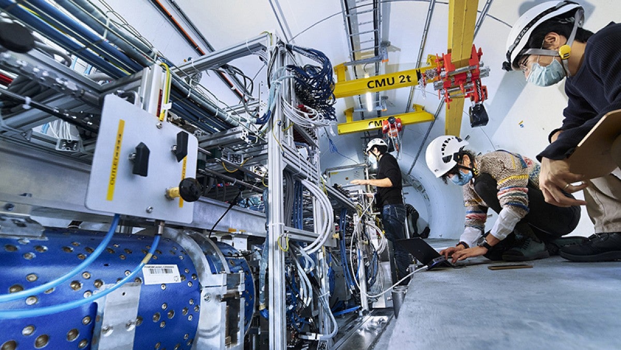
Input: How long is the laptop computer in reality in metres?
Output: 0.35 m
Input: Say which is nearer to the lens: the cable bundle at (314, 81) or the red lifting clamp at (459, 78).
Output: the cable bundle
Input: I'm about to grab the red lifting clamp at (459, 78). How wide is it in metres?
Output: 0.56 m
